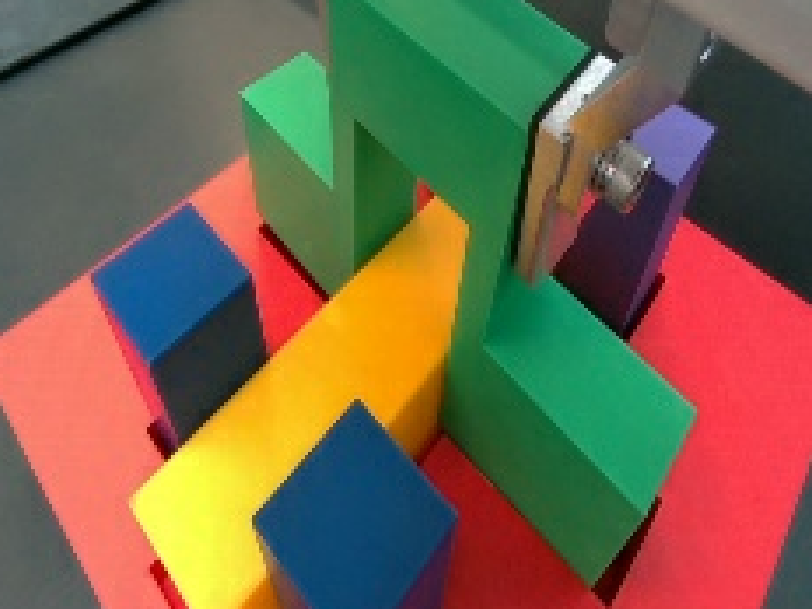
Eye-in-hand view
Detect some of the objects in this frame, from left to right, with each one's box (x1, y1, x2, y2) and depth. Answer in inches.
blue block: [91, 206, 266, 441], 5.3 in
purple block: [556, 105, 714, 336], 7.6 in

